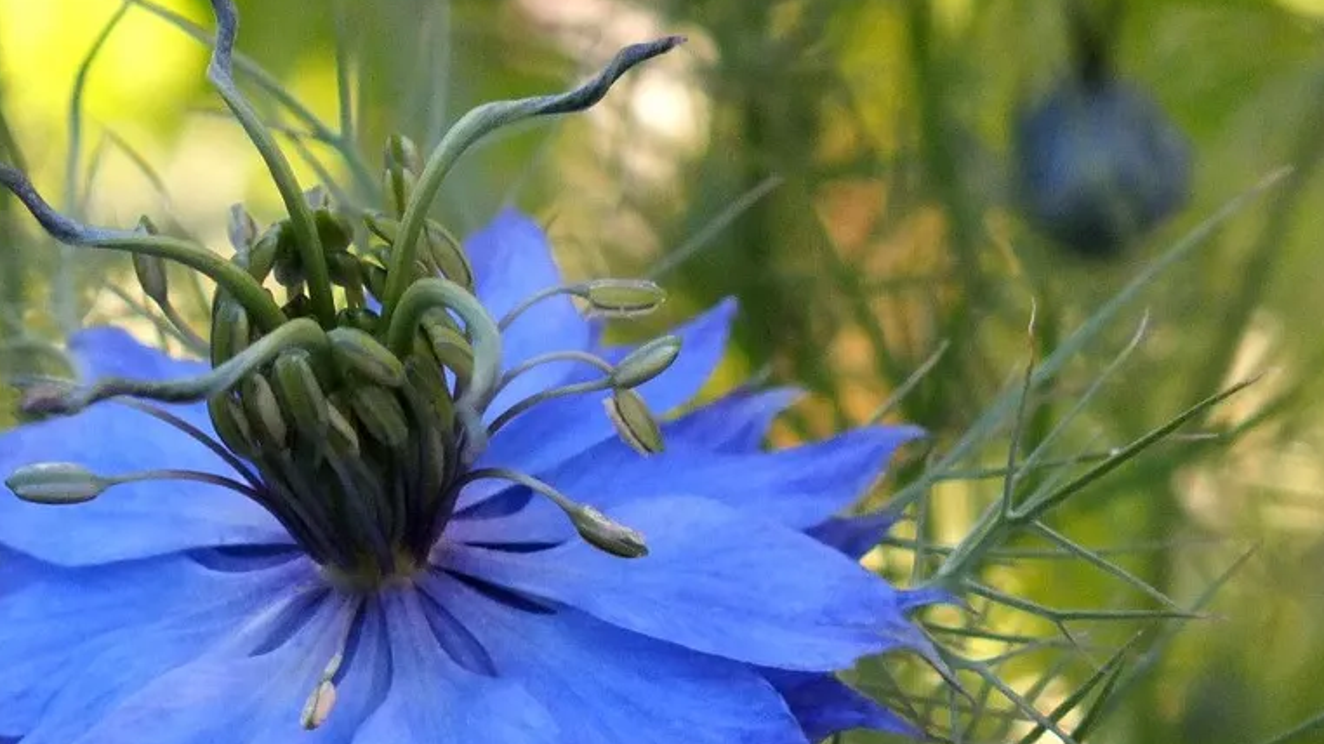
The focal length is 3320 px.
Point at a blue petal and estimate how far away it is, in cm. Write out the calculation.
Pixel: (711, 584)
Endpoints: (445, 544), (913, 624)
Size in pixels = √((913 - 445)² + (624 - 544)²) = 475 px
Actual size ≈ 1.9 cm
Depth = focal length · actual size / size in pixels = 3320 · 1.9 / 475 = 13.3 cm
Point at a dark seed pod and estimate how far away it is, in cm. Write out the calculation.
Pixel: (1098, 152)
Endpoints: (1081, 2), (1107, 256)
Size in pixels = √((1107 - 1081)² + (256 - 2)²) = 255 px
Actual size ≈ 1.4 cm
Depth = focal length · actual size / size in pixels = 3320 · 1.4 / 255 = 18.2 cm
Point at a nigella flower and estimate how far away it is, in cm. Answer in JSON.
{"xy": [390, 621], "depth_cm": 13.8}
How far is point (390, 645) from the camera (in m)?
0.137
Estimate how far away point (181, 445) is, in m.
0.149
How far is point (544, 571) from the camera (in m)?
0.138
